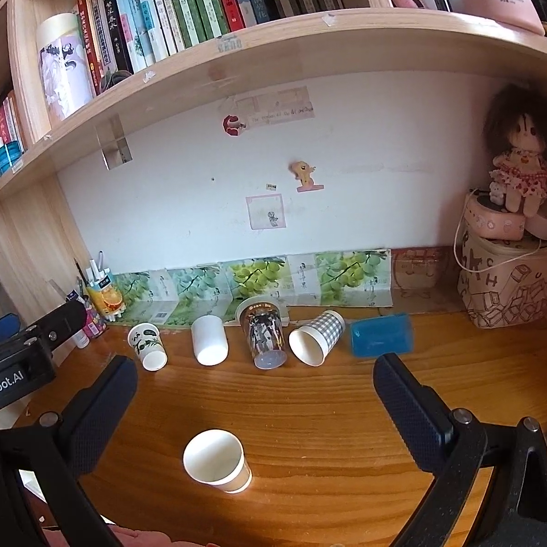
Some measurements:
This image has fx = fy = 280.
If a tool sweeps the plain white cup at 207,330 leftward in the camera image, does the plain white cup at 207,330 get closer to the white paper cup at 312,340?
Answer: no
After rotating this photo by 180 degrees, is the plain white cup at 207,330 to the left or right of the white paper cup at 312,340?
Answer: right
